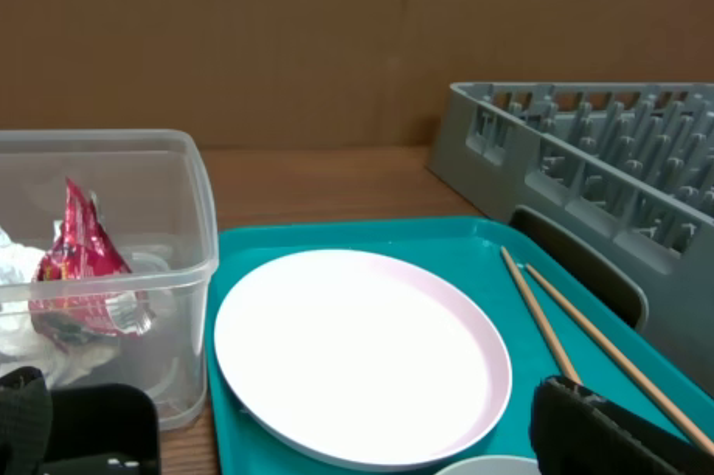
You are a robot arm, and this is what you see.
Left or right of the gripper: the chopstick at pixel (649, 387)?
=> right
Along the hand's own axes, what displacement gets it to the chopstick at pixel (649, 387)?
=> right: 9.2 inches, then down: 6.7 inches, then forward: 6.8 inches
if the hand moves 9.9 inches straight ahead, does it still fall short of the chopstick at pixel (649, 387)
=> no
